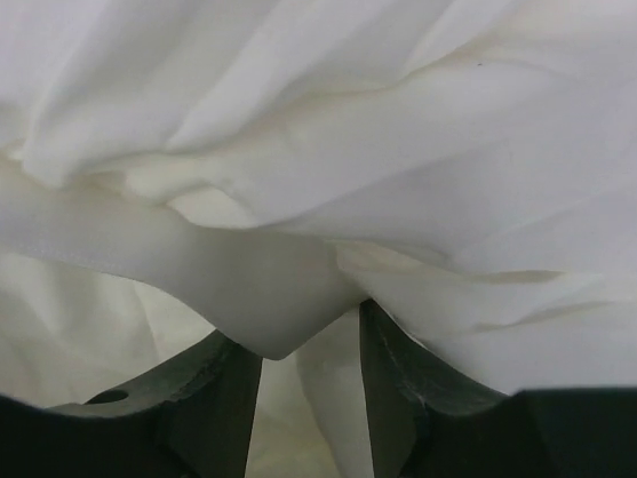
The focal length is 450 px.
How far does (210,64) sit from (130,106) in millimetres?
27

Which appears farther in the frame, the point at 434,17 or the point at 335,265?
the point at 335,265

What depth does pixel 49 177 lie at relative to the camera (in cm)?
14.0

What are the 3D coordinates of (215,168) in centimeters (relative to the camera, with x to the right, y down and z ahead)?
(-3.0, -2.1, 13.5)

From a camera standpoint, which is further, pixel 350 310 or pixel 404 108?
pixel 350 310

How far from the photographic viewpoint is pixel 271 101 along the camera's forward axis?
0.406 feet

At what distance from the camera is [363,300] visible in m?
0.146

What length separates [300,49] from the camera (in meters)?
0.115

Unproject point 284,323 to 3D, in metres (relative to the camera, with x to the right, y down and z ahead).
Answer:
(-0.011, 0.028, 0.148)

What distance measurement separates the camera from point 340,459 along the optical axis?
16.3 centimetres

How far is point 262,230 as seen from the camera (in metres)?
0.138

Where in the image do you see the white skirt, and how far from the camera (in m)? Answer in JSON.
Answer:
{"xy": [269, 286], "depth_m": 0.146}

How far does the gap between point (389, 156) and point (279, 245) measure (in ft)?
0.146

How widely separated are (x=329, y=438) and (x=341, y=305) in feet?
0.171

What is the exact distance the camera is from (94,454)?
0.156 feet

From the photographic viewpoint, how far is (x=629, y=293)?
0.131 metres

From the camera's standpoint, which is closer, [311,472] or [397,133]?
[397,133]

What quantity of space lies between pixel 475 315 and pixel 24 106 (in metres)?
0.147
